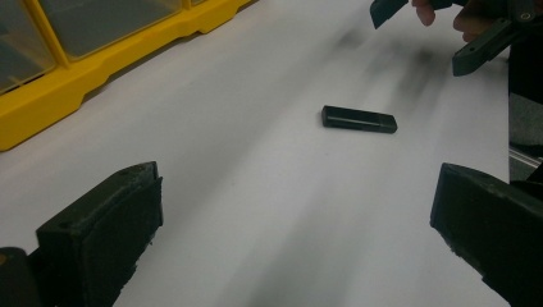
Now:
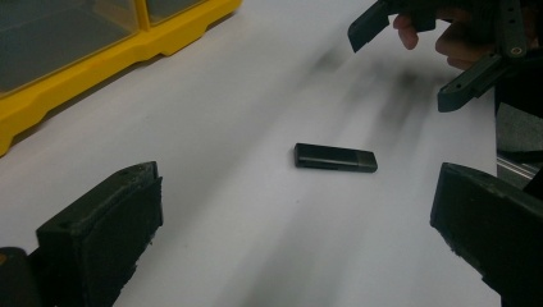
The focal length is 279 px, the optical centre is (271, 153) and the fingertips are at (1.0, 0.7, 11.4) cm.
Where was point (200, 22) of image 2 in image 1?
[232, 4]
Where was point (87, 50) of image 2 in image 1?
[141, 23]
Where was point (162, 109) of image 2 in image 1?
[203, 77]
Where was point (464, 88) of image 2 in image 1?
[477, 51]
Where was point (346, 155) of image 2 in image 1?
[369, 117]
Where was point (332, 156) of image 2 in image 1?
[356, 117]
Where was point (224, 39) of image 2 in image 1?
[253, 20]
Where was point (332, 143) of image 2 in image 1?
[356, 106]
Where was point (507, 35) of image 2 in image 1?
[517, 2]
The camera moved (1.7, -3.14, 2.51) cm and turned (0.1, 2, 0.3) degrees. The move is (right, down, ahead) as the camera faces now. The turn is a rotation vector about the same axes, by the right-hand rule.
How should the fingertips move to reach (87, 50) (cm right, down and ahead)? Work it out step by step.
Same point in image 1: (141, 23)
Lens distortion: small
Corrected for the turn = (141, 23) rotated by (-0.1, -2, -0.3) degrees = (128, 22)
Shift in x = 128 − 87 = 41 px
Pixels from centre = 128 − 271 = -143 px
Depth = (focal length × move right − pixels from centre × move ahead) / shift = (279 × 1.7 − (-143) × 2.51) / 41 = (474.3 − (-358.93)) / 41 = 833.23 / 41 = 20.3 cm
Right of the camera ≈ -13.5 cm
Down from the camera ≈ -7.6 cm
Offset = (right, down, depth) − fingertips = (-13.5, -7.6, 20.3) − (1.0, 0.7, 11.4) = (-14.5, -8.3, 8.9) cm
Between the fingers? no
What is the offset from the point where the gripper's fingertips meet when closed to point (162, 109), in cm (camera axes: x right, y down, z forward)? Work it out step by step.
Same point in image 1: (203, 77)
Lens distortion: small
Corrected for the turn = (203, 77) rotated by (-0.1, -2, -0.3) degrees = (192, 77)
Shift in y = 77 − 109 = -32 px
Pixels from centre = 77 − 153 = -76 px
Depth = (focal length × move down − pixels from centre × move ahead) / shift = (279 × (-3.14) − (-76) × 2.51) / (-32) = (-876.06 − (-190.76)) / (-32) = -685.3 / (-32) = 21.4 cm
Right of the camera = (x − centre x) × depth / focal length = (162 − 271) × 21.4 / 279 = -8.4 cm
Down from the camera = (y − centre y) × depth / focal length = (109 − 153) × 21.4 / 279 = -3.4 cm
Offset = (right, down, depth) − fingertips = (-8.4, -3.4, 21.4) − (1.0, 0.7, 11.4) = (-9.4, -4.1, 10.0) cm
Between the fingers? no
